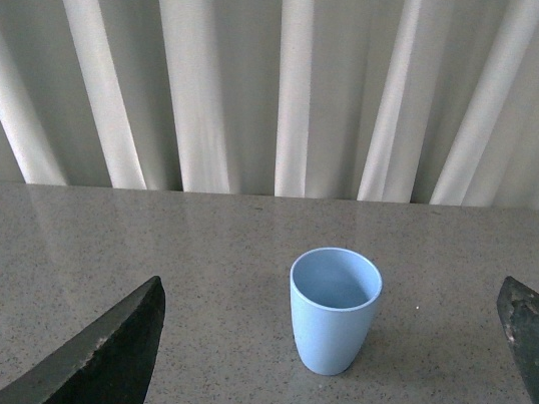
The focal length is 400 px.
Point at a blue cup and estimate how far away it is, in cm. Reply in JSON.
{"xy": [336, 284], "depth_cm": 39.7}
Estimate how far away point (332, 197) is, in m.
0.680
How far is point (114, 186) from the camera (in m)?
0.687
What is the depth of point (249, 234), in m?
0.576
